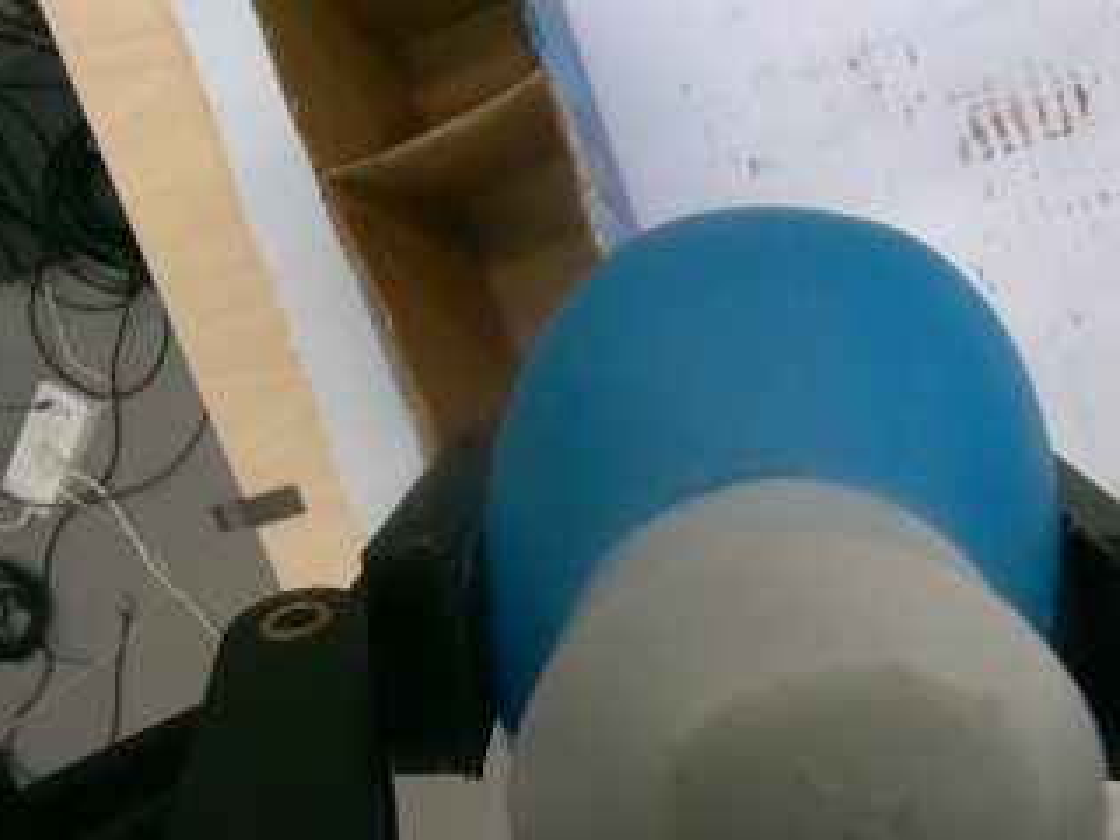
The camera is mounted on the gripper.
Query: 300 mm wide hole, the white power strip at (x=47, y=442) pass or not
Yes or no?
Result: yes
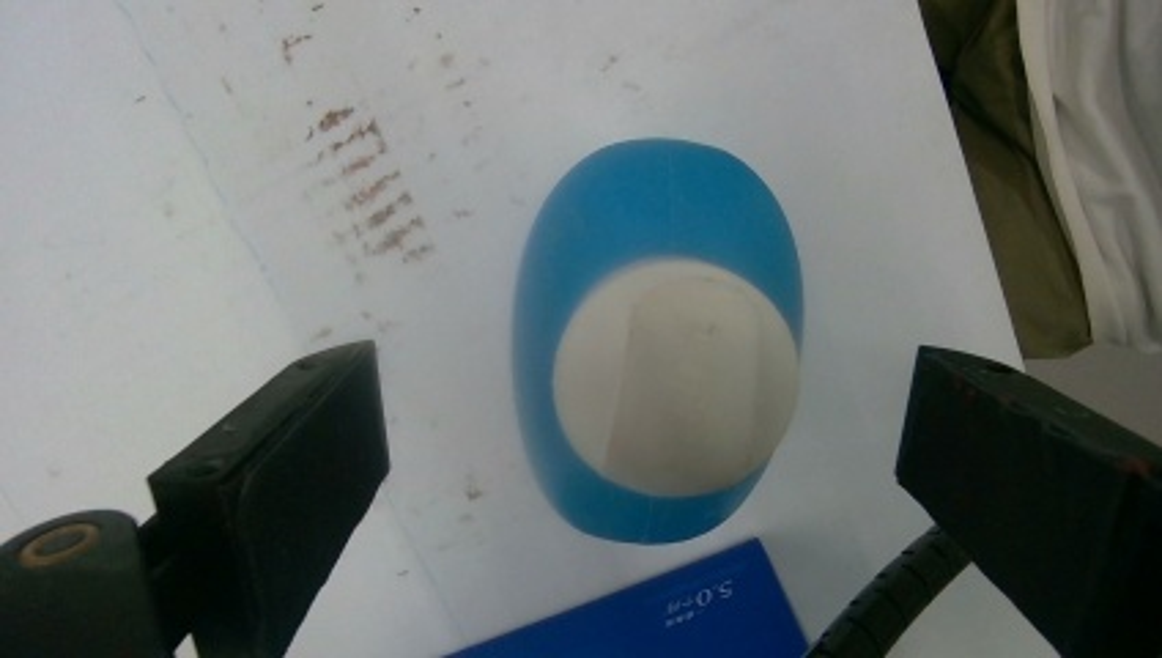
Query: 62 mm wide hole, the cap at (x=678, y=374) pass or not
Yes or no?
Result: yes
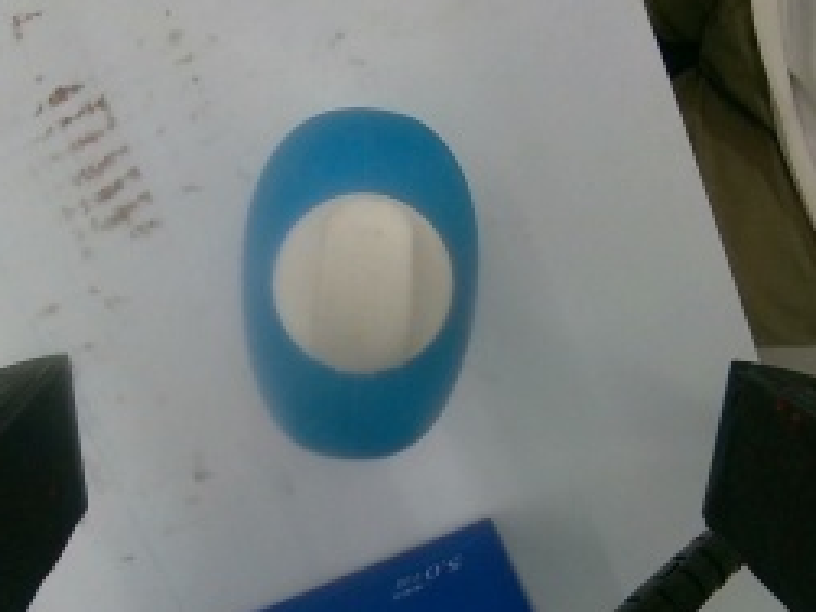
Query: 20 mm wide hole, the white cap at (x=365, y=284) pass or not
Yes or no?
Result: no
